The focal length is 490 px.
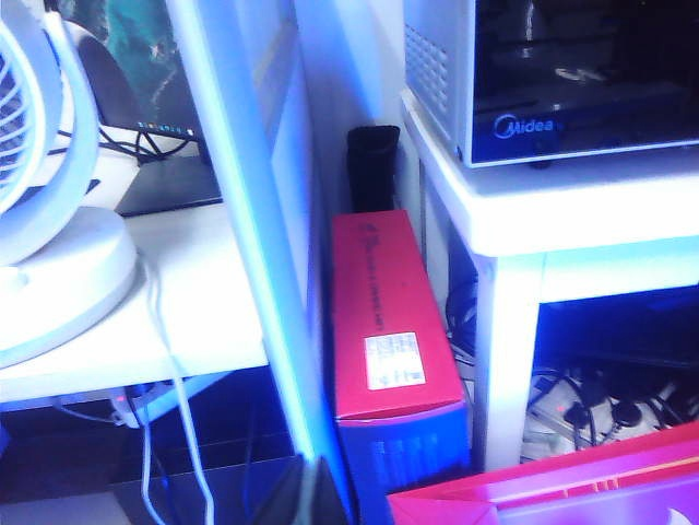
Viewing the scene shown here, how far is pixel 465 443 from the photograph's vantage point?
1.423 feet

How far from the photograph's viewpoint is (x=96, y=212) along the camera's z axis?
479 mm

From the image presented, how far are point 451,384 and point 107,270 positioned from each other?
302mm

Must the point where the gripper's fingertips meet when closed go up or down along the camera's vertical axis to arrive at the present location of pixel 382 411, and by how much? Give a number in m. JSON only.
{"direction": "down", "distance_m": 0.085}

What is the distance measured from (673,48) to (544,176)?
113 millimetres

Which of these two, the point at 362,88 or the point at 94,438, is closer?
the point at 94,438

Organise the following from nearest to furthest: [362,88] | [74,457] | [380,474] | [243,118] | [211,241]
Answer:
[243,118] → [380,474] → [211,241] → [74,457] → [362,88]

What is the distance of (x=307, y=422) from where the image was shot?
382 mm

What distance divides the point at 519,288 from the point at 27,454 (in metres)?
0.707

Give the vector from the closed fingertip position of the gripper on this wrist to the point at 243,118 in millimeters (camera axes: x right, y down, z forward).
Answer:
(-55, -118, 180)

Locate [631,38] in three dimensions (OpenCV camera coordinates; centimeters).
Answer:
(16.9, -13.9, 30.8)

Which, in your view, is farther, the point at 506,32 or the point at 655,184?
the point at 655,184

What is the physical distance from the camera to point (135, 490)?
1.801 feet

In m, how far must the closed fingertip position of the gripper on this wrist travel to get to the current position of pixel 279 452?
0.493

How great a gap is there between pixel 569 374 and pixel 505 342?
373mm

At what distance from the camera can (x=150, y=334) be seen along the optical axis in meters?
0.395

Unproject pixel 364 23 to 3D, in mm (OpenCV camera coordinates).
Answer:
(9, -372, 772)

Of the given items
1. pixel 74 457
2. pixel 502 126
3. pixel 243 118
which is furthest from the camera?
pixel 74 457

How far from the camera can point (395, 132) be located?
826mm

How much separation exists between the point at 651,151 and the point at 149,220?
513mm

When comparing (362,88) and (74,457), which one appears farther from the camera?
(362,88)

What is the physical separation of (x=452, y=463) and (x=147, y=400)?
0.312m

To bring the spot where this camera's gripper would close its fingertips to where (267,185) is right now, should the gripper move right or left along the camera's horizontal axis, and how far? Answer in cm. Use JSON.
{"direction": "left", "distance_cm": 4.7}

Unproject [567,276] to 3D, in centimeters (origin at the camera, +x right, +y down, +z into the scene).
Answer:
(16.5, 1.0, 39.4)

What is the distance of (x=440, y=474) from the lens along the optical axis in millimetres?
452

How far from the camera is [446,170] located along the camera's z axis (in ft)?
1.409

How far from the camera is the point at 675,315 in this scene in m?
0.730
